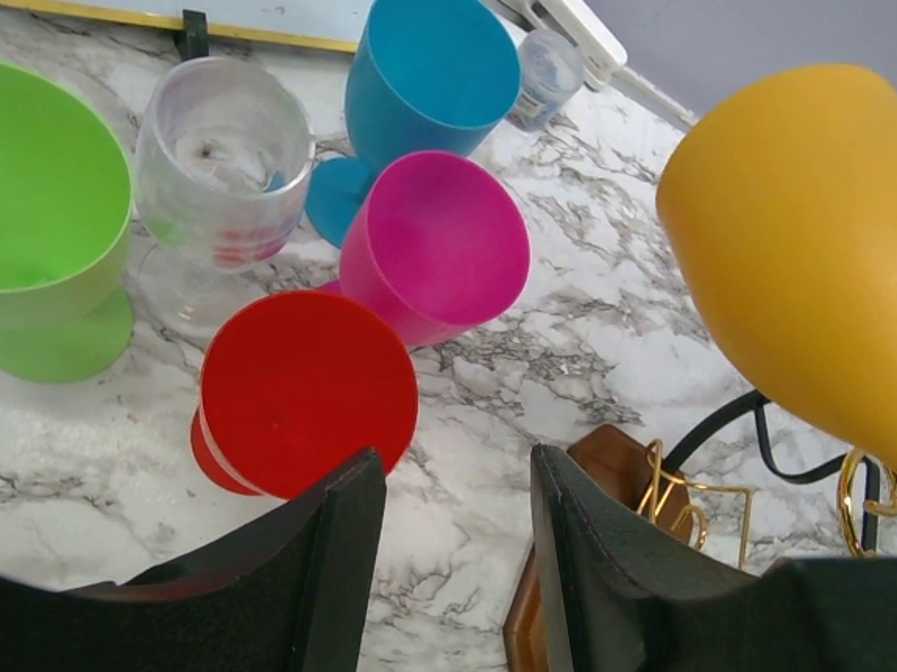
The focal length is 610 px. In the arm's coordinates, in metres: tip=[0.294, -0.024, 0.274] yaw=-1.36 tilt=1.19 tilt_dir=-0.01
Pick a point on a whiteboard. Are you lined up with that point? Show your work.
Whiteboard: at (326, 24)
Where the gripper would land if lowered straight down: (267, 509)
Gap right in the image ~ 0.006 m
Gap up in the image ~ 0.328 m
Image right, in the arm's axes = (cos(yaw), sin(yaw)) = (cos(-1.36), sin(-1.36)) = (0.209, -0.978)
Image up, in the arm's axes = (-sin(yaw), cos(yaw)) = (0.978, 0.209)
Move = gap right * image right + gap up * image up = 0.006 * (0.209, -0.978) + 0.328 * (0.978, 0.209) = (0.322, 0.063) m
Goal = tip + move = (0.294, -0.024) + (0.322, 0.063) = (0.616, 0.039) m
Distance to move = sqrt(0.322**2 + 0.063**2) = 0.328 m
Lined up (within 0.02 m)? 0.328 >= 0.02, so no
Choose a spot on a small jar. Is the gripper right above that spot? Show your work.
Small jar: at (551, 61)
Where the gripper would land if lowered straight down: (267, 509)
Gap right in the image ~ 0.179 m
Gap up in the image ~ 0.353 m
Image right, in the arm's axes = (cos(yaw), sin(yaw)) = (cos(-1.36), sin(-1.36)) = (0.209, -0.978)
Image up, in the arm's axes = (-sin(yaw), cos(yaw)) = (0.978, 0.209)
Move = gap right * image right + gap up * image up = 0.179 * (0.209, -0.978) + 0.353 * (0.978, 0.209) = (0.383, -0.101) m
Goal = tip + move = (0.294, -0.024) + (0.383, -0.101) = (0.677, -0.125) m
Distance to move = sqrt(0.383**2 + (-0.101)**2) = 0.396 m
Lined up (within 0.02 m)? 0.396 >= 0.02, so no
